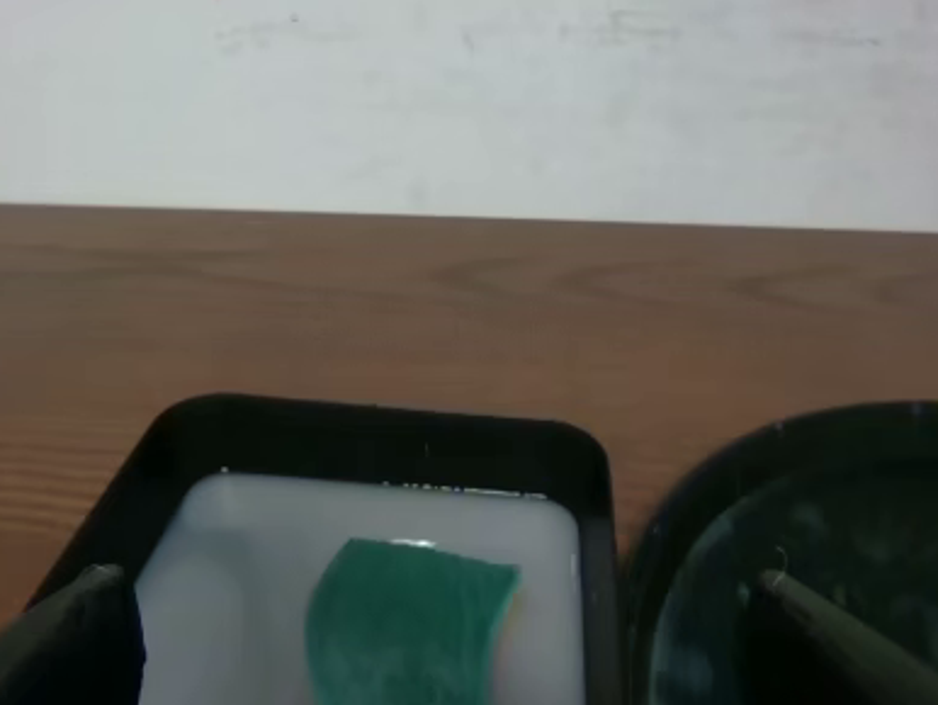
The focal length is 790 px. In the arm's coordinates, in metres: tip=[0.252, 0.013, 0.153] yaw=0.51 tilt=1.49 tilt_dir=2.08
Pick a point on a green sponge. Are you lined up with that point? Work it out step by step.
Green sponge: pixel (411, 601)
Spot straight below the gripper: below the picture
Error right in the picture ≈ -0.007 m
Error up in the picture ≈ 0.109 m
Picture right, in the arm's axes = (cos(yaw), sin(yaw)) = (cos(0.51), sin(0.51)) = (0.873, 0.488)
Picture up, in the arm's axes = (-sin(yaw), cos(yaw)) = (-0.488, 0.873)
Move = error right · picture right + error up · picture up = -0.007 · (0.873, 0.488) + 0.109 · (-0.488, 0.873) = (-0.059, 0.092) m
Goal = tip + move = (0.252, 0.013) + (-0.059, 0.092) = (0.193, 0.105) m
Length of the move = √((-0.059)² + 0.092²) = 0.109 m
Lined up (within 0.02 m)? 0.109 ≥ 0.02, so no
